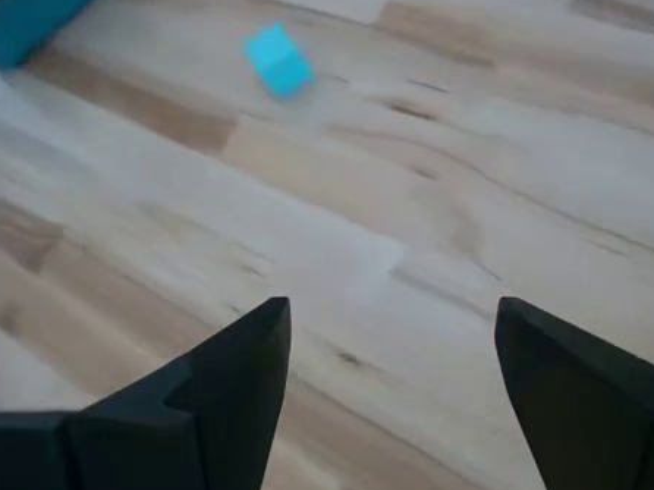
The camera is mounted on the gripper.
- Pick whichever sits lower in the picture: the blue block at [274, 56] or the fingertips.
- The fingertips.
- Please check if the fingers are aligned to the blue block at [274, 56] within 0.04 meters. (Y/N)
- N
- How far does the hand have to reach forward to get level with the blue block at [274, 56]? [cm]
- 23.2 centimeters forward.
